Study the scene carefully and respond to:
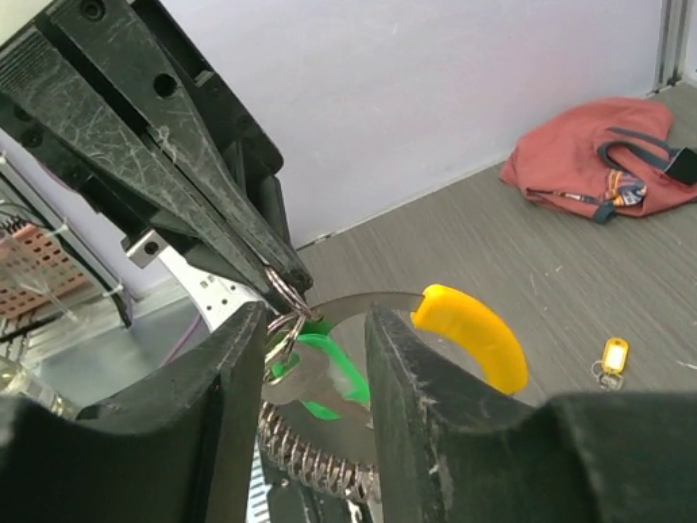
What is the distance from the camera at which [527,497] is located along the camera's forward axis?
38 mm

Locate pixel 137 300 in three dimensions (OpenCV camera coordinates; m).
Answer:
(-0.368, 0.068, 0.906)

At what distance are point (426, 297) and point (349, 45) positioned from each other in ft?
2.14

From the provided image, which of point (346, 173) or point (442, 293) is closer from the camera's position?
point (442, 293)

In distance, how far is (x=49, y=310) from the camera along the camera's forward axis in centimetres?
95.2

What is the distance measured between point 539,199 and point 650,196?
0.14m

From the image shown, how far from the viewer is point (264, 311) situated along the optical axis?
0.13m

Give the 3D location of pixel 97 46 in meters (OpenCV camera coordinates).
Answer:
(-0.081, -0.069, 0.164)

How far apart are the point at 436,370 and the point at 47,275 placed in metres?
0.96

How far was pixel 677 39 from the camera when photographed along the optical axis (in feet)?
2.81

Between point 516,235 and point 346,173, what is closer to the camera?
point 516,235

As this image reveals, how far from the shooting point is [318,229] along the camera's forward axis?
0.94m

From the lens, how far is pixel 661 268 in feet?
2.15

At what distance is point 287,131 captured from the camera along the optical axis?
80.5 cm

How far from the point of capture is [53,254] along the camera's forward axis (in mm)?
847

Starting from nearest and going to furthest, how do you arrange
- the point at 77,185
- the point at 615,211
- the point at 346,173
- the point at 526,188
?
the point at 77,185 < the point at 615,211 < the point at 526,188 < the point at 346,173

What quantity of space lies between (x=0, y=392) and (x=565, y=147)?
0.88 metres
